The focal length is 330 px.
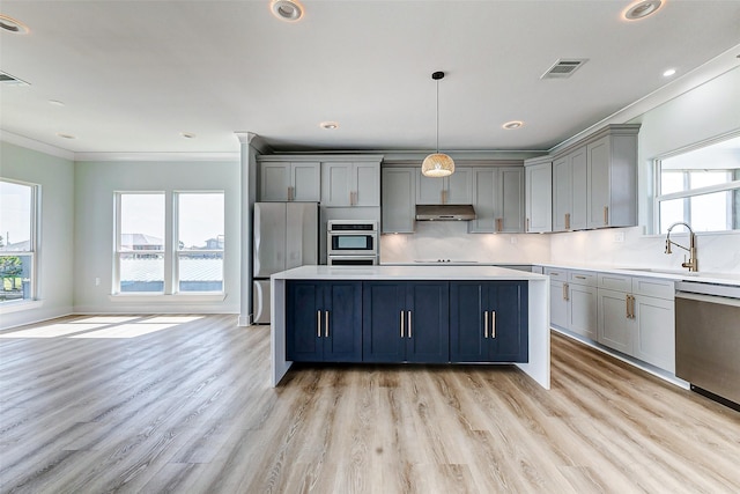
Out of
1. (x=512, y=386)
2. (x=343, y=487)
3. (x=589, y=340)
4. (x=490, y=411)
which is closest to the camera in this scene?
(x=343, y=487)

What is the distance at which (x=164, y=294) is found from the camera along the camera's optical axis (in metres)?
5.69

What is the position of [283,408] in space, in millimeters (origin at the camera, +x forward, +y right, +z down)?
(2287, -589, 1107)

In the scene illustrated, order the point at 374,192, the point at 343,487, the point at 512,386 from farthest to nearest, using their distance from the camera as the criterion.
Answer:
the point at 374,192 → the point at 512,386 → the point at 343,487

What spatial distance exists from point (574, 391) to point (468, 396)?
84 centimetres

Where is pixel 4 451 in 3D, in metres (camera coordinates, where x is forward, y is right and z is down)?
(1.80, -1.97, 1.10)

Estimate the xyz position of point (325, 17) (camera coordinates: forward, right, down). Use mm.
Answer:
(2275, -303, -1558)

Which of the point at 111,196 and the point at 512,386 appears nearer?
the point at 512,386

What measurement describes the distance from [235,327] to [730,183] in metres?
5.56

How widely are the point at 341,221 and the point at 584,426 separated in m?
3.78

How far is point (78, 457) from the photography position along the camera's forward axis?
5.74 ft

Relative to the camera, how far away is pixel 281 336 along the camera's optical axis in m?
2.88

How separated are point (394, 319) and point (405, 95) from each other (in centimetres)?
227

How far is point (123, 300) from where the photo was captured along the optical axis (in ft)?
18.7

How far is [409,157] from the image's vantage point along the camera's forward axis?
5.56m

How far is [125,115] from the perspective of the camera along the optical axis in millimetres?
4039

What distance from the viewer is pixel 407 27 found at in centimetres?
238

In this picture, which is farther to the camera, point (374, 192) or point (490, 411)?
point (374, 192)

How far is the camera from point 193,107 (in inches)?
150

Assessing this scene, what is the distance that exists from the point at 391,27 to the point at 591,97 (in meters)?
2.48

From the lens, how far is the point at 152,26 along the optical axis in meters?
2.40

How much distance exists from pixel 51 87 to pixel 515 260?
251 inches

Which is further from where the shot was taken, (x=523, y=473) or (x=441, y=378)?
(x=441, y=378)
